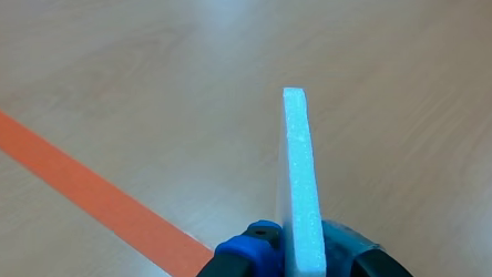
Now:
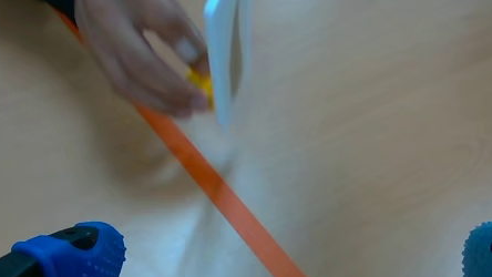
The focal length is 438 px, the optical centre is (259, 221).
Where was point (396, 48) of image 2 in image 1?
out of view
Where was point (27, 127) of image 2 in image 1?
out of view
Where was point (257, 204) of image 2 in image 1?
hidden
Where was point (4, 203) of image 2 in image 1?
out of view
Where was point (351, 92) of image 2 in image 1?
[358, 56]
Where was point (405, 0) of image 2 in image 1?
out of view
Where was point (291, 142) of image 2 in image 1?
hidden
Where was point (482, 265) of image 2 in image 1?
on the gripper
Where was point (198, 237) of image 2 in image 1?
out of view
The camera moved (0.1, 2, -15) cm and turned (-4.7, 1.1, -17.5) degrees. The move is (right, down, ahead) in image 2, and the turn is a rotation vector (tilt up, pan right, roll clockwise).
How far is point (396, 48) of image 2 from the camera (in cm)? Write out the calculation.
Same point in image 1: out of view, so can't triangulate
Estimated depth ≈ 47.4 cm
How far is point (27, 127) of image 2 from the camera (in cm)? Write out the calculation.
Same point in image 1: out of view, so can't triangulate
Estimated depth ≈ 33.3 cm
